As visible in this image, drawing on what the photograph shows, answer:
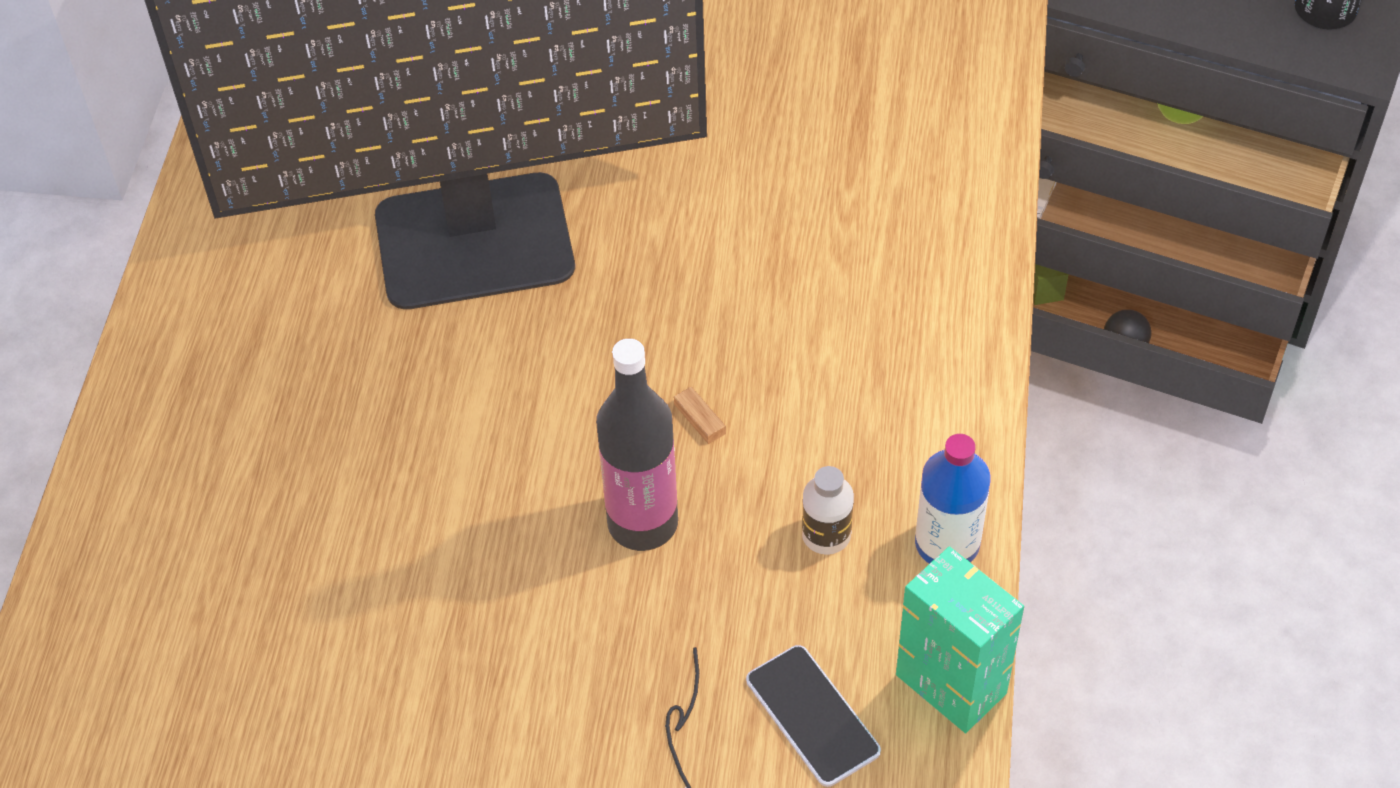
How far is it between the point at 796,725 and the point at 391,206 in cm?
82.5

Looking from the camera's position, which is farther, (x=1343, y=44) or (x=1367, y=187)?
(x=1367, y=187)

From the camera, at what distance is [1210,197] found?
9.380 feet

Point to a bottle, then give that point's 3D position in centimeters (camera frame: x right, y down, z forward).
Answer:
(827, 511), at (13.0, 12.0, 218.6)

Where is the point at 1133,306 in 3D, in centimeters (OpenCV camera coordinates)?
(62.5, -12.6, 308.7)

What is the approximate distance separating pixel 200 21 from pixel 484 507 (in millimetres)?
583

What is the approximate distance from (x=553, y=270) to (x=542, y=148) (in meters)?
0.15

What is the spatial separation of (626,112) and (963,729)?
774mm

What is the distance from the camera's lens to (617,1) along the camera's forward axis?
2239mm

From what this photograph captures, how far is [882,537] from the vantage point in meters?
2.26

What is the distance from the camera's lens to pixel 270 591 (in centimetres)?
223.8

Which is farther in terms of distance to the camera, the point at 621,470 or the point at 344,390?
the point at 344,390

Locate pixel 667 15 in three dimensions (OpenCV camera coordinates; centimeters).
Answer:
(-3.4, -40.2, 227.0)

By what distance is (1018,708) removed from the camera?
9.358ft

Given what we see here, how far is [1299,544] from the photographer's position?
117.72 inches

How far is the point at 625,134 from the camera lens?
7.889 ft

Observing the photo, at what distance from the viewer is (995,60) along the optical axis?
2.66m

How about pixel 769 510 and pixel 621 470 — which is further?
pixel 769 510
